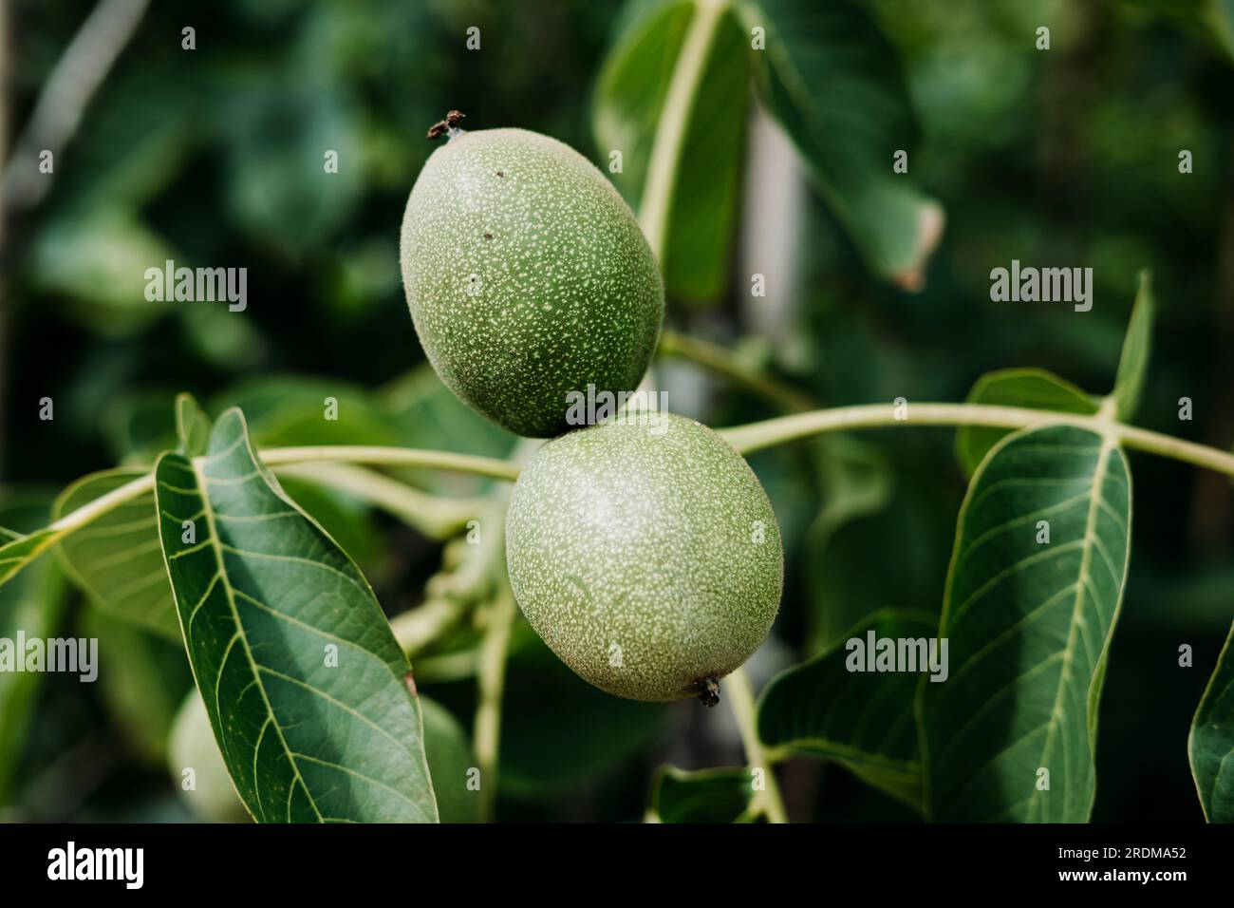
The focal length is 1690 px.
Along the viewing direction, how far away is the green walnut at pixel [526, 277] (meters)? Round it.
0.25 meters or so.

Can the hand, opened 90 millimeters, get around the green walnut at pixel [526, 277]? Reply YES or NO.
YES.

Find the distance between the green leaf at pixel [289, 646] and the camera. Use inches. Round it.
Maybe 10 inches.

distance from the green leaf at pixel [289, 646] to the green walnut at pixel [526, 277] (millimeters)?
Looks like 64 millimeters.

